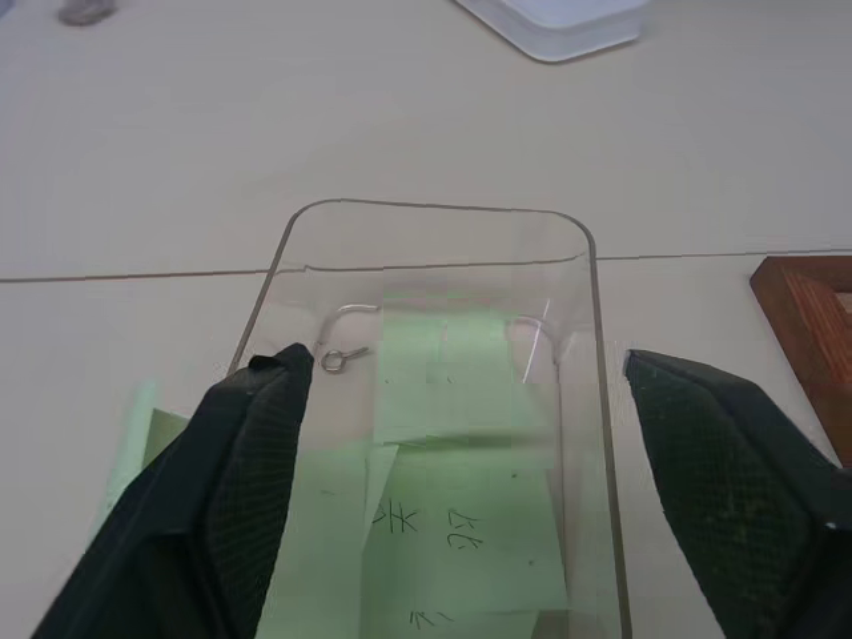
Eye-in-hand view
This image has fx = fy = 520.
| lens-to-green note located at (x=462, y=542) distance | 15.5 cm |
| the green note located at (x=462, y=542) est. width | 5.7 cm |
